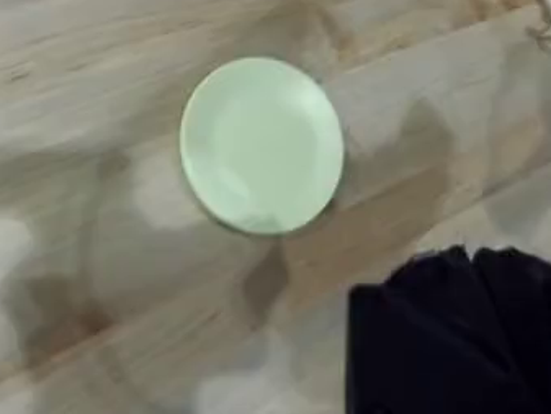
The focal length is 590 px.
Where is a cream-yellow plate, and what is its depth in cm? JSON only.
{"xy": [260, 135], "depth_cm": 38.9}
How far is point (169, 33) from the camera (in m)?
0.368
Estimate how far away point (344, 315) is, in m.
0.420
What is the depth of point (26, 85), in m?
0.327
